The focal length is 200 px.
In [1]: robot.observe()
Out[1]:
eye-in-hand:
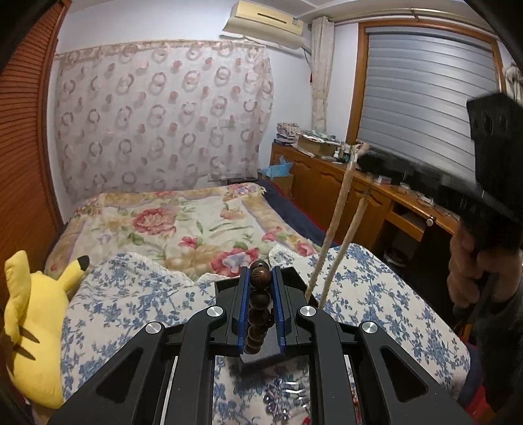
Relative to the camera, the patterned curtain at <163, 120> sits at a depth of 1.6m.
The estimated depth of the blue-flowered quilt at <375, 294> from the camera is 0.3m.
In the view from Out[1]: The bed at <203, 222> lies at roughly 1.0m from the camera.
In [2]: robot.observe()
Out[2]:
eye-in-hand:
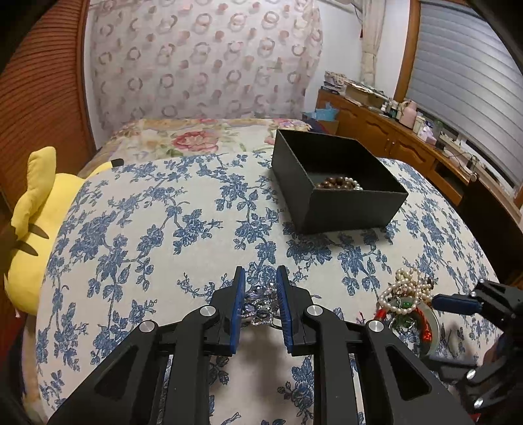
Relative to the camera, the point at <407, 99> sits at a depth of 1.3m.
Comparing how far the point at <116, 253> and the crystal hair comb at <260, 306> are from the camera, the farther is the point at <116, 253>.
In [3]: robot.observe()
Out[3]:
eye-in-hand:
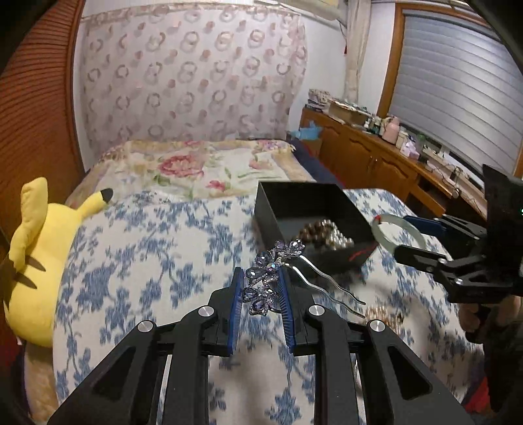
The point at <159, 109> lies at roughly 1.5m from the camera.
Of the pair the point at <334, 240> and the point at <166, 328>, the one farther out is the point at <334, 240>.
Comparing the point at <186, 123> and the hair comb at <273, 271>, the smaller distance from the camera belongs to the hair comb at <273, 271>.
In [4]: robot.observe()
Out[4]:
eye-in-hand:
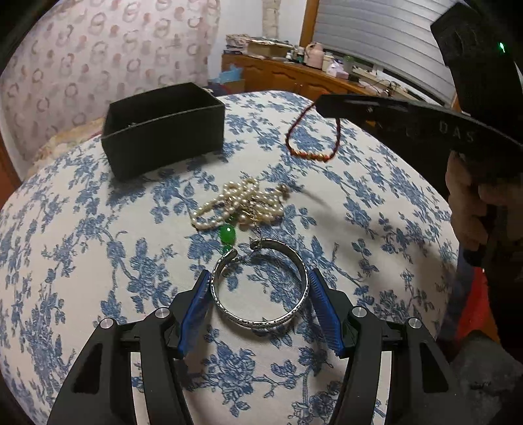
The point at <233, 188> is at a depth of 0.2m.
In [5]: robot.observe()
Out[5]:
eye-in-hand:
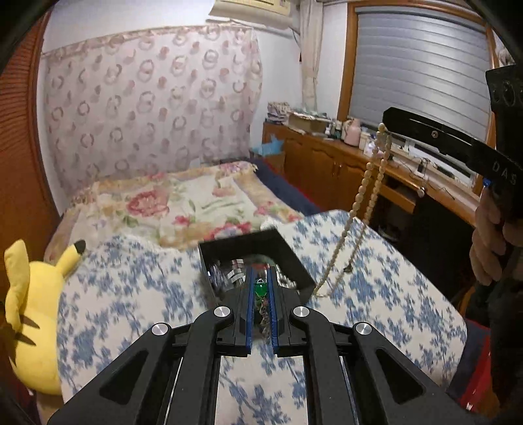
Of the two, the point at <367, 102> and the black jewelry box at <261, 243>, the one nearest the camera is the black jewelry box at <261, 243>.
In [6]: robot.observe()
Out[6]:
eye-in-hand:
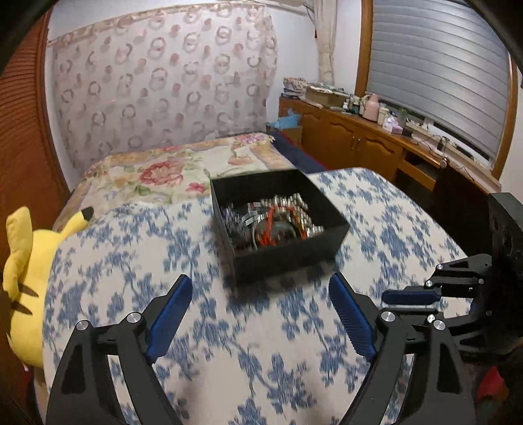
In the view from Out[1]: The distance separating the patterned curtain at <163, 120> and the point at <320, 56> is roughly 1.8m.
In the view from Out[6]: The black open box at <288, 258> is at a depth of 0.2m.
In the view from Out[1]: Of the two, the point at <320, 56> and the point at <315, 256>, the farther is the point at <320, 56>.
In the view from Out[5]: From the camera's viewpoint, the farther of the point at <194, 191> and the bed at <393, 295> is the point at <194, 191>.
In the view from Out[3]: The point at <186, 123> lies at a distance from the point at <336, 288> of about 2.0m.
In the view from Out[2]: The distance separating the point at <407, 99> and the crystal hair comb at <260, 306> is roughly 2.2m.
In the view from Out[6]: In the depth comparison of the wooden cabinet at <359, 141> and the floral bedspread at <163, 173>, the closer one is the floral bedspread.
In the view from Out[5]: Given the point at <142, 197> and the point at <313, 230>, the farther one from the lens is the point at <142, 197>.
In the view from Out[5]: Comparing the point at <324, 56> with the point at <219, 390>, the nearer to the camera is the point at <219, 390>.
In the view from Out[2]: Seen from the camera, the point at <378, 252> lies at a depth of 0.2m.
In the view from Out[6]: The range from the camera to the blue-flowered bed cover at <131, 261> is 0.2m.
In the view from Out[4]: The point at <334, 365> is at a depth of 0.1m.
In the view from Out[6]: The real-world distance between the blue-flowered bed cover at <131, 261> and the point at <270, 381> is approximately 0.2m.
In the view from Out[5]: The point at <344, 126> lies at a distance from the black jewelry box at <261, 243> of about 1.7m.
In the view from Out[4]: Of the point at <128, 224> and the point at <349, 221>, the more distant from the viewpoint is the point at <349, 221>.
